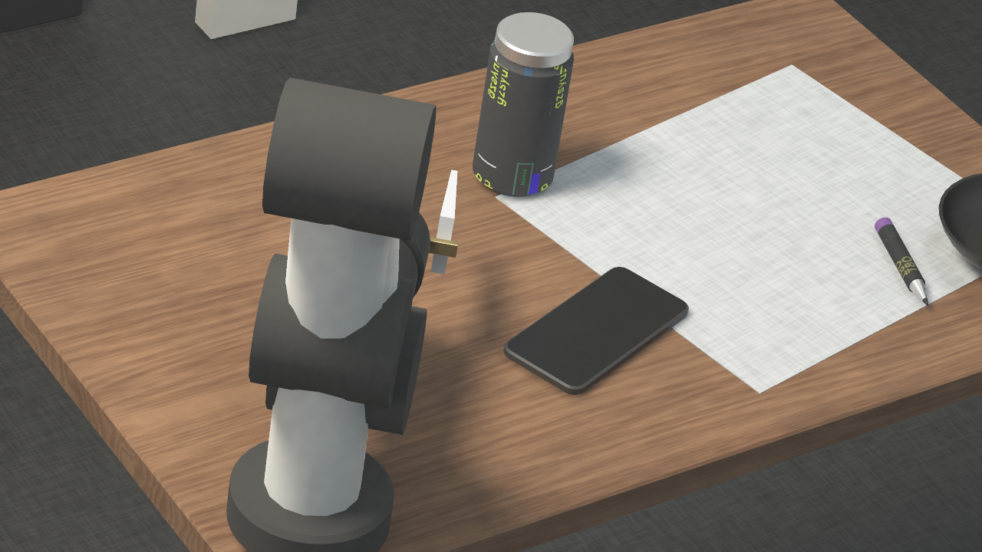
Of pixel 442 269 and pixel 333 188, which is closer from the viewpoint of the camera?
pixel 333 188

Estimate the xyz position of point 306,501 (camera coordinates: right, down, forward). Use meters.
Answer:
(-0.128, 0.157, 2.314)

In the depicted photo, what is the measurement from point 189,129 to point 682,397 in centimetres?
160.1

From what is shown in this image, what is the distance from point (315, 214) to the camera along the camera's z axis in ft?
6.99

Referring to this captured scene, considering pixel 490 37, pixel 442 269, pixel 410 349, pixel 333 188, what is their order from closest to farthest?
pixel 333 188, pixel 410 349, pixel 442 269, pixel 490 37

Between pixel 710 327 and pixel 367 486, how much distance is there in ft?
1.24

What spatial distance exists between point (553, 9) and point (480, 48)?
0.15 metres

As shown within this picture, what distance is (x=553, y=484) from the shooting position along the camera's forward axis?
2.44 meters

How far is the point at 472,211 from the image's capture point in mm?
2692

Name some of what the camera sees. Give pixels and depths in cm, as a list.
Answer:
- jar (523, 104): 265.2 cm
- phone (596, 330): 257.3 cm

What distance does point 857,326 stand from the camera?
2633 mm

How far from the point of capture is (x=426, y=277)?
8.575 ft

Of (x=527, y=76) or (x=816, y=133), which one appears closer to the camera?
(x=527, y=76)

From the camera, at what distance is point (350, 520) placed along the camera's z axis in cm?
232.4

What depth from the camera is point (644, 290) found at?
262.1 centimetres

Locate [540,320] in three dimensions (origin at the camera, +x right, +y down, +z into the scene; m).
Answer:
(0.038, 0.034, 2.575)

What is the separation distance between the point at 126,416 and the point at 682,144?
0.60 meters

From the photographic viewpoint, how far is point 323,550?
231.0 centimetres
